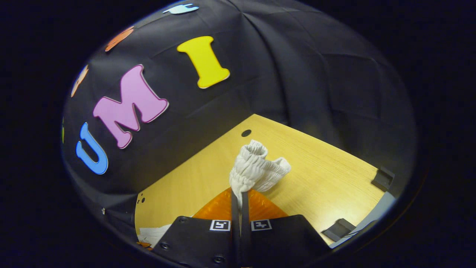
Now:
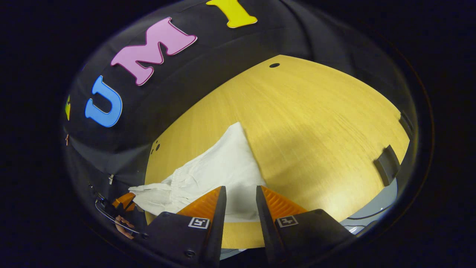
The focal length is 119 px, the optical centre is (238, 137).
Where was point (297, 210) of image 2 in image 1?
on the gripper
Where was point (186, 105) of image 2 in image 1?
[165, 169]
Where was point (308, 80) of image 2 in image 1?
[275, 157]
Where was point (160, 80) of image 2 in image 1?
[139, 147]
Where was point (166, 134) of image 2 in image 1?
[149, 191]
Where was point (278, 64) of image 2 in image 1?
[250, 131]
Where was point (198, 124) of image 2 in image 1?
[176, 194]
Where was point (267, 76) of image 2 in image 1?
[236, 149]
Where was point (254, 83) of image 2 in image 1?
[225, 158]
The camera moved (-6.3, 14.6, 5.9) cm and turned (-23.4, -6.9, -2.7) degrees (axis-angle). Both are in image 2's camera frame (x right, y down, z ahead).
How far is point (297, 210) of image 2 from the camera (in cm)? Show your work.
Match in image 1: it moves with the camera, so can't triangulate
Estimated depth ~ 7.8 cm
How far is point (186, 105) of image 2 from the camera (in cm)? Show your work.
Match in image 1: (165, 169)
Lens distortion: too large to triangulate
Estimated depth ~ 62.7 cm
